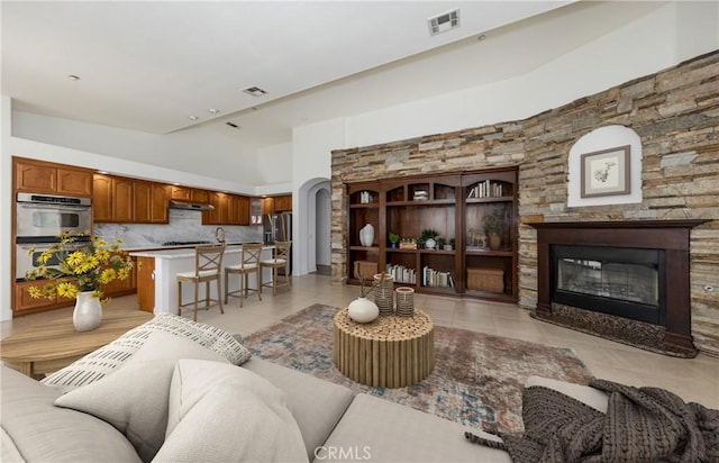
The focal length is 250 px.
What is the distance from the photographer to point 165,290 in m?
3.54

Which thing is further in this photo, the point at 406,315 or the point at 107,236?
the point at 107,236

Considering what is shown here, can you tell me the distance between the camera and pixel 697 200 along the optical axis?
249cm

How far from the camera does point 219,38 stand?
2.66 meters

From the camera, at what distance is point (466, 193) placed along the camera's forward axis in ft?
14.8

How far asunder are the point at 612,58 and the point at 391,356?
421 cm

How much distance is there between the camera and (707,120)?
242 centimetres

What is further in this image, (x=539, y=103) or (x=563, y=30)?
(x=539, y=103)

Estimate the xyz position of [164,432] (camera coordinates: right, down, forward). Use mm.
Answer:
(-583, 600, 760)

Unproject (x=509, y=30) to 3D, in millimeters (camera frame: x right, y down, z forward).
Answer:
(1800, -2406, 3049)

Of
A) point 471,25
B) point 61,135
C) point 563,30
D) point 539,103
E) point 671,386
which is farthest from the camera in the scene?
point 61,135

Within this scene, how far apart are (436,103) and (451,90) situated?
309mm

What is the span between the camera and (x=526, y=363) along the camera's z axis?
2.28 m

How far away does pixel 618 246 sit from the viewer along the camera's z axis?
285 cm

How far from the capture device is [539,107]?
12.4ft

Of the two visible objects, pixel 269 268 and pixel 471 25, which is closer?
pixel 471 25

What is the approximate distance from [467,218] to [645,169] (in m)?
2.24

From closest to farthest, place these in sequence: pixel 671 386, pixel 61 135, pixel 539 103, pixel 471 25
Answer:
pixel 671 386 < pixel 471 25 < pixel 539 103 < pixel 61 135

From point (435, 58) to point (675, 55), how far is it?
96.6 inches

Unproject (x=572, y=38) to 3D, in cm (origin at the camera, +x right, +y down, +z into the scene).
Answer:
(267, -241, 318)

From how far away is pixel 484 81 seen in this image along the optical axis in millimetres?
4180

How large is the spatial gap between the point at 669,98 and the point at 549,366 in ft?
9.77

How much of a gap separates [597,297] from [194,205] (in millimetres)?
7422
